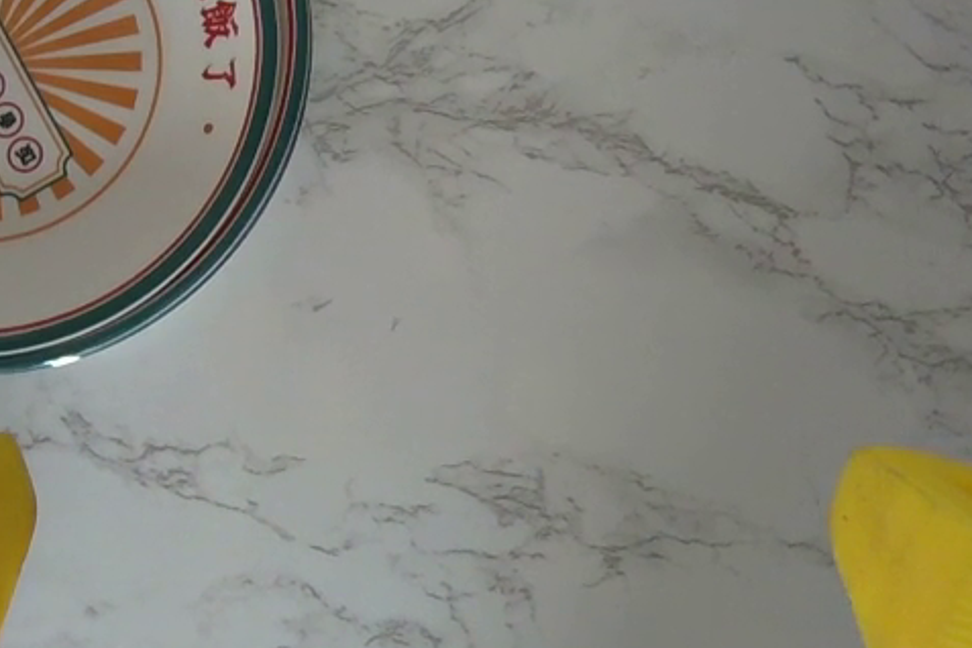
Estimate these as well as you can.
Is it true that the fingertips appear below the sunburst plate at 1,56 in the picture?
yes

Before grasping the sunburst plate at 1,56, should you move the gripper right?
no

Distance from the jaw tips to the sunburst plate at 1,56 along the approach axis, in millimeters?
181

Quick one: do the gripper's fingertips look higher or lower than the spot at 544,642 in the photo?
higher

